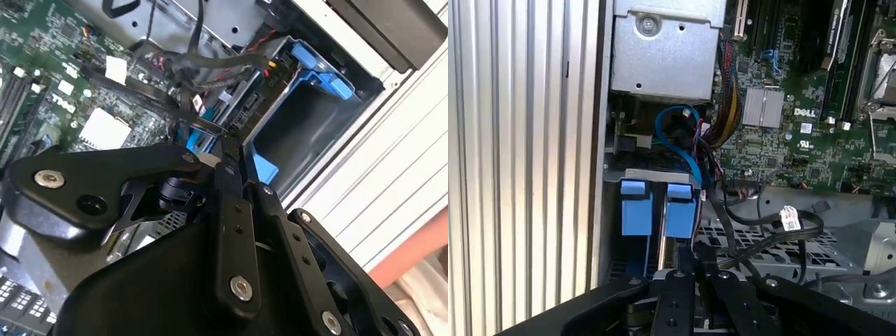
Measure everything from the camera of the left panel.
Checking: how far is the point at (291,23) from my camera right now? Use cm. Looks like 18.2 cm.
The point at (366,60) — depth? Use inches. Estimated at 6.4 in.
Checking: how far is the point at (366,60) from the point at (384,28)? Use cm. Estimated: 1.8 cm.
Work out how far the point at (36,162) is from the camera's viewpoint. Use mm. About 71 mm from the camera.
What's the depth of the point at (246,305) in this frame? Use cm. It's about 6.1 cm away.
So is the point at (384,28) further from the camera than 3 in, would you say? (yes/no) Yes
